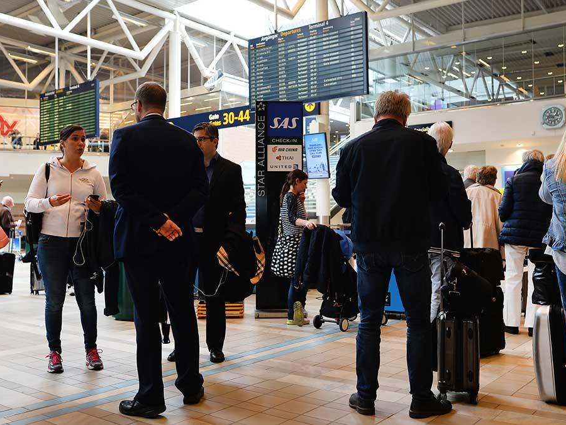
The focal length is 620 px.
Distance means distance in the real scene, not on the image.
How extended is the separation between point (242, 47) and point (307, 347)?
780 inches

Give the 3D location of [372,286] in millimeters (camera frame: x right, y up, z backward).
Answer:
(466, -383, -3237)

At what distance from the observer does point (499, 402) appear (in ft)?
11.6

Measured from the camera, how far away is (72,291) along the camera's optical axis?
32.8ft

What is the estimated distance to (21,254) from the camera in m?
18.2

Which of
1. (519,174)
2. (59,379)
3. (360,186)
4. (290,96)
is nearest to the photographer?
(360,186)

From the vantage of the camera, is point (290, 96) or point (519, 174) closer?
point (519, 174)

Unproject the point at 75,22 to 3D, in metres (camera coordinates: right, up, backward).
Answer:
(-5.07, 4.62, -15.09)

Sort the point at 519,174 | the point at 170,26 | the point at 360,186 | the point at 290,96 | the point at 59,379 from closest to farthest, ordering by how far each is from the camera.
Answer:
the point at 360,186 → the point at 59,379 → the point at 519,174 → the point at 290,96 → the point at 170,26

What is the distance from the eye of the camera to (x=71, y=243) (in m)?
4.20

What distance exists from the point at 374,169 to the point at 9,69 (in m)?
29.1

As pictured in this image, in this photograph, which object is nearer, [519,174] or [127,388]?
[127,388]

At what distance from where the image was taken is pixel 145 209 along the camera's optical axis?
3108 millimetres

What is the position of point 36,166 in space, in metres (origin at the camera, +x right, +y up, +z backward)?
(-9.71, 1.81, -24.37)

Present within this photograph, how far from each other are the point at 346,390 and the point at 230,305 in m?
3.27

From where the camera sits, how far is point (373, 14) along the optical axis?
1488cm

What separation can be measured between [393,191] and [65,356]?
3018mm

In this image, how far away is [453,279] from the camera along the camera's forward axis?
358 cm

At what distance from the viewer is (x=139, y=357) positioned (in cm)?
321

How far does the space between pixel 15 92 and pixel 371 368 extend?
95.5 feet

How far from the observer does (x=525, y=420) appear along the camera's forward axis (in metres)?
3.17

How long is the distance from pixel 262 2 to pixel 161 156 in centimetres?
1097

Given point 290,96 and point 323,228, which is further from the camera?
point 290,96
